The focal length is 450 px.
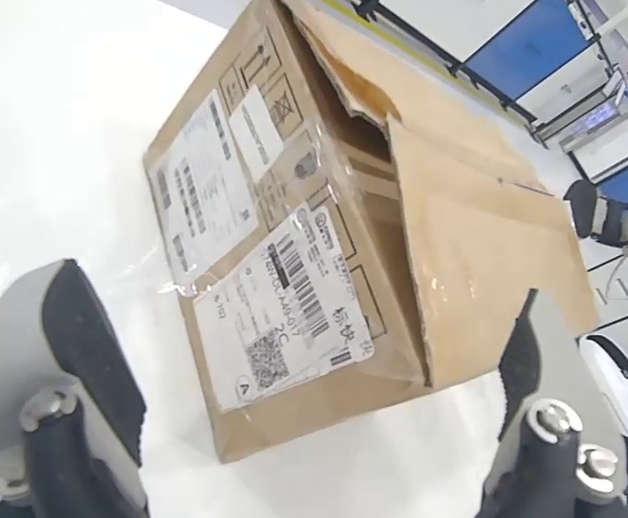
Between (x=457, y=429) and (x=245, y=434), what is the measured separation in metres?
0.296

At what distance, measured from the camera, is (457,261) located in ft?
0.722

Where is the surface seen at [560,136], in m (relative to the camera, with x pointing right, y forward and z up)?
(2.881, 5.246, 1.430)

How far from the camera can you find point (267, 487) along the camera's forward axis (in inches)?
11.34

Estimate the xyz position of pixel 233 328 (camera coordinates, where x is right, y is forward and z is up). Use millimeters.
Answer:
(-47, 265, -42)

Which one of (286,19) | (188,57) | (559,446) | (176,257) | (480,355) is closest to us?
(559,446)

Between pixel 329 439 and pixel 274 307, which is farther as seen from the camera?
pixel 329 439

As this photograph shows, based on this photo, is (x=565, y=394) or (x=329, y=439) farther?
(x=329, y=439)

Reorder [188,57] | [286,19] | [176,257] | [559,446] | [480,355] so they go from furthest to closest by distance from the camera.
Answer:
[188,57] > [176,257] > [286,19] > [480,355] > [559,446]

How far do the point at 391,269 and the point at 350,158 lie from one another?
0.206 feet

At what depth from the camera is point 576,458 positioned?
77 mm

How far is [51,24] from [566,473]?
0.440 metres

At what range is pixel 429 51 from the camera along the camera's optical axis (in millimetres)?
3582

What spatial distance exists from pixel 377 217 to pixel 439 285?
44 mm

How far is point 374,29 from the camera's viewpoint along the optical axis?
302.8 cm

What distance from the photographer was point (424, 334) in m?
0.182

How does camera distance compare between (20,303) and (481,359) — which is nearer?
(20,303)

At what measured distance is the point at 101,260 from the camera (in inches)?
11.38

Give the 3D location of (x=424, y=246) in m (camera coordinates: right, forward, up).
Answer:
(0.049, 0.201, 0.006)

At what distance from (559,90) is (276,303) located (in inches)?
210.08

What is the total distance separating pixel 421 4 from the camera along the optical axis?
311.8 cm

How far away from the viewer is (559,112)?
16.287 feet

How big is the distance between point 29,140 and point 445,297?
0.928 feet
